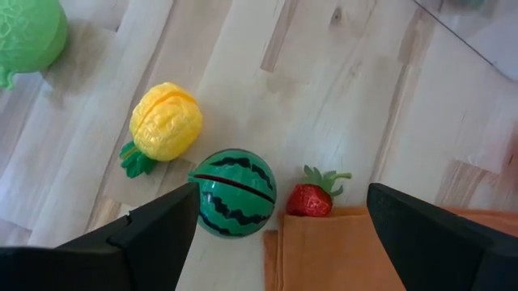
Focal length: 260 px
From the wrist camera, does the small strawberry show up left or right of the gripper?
right
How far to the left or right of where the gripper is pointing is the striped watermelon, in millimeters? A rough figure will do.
left by 27 mm
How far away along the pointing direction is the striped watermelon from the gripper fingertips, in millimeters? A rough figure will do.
49 mm
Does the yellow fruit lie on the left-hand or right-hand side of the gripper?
left
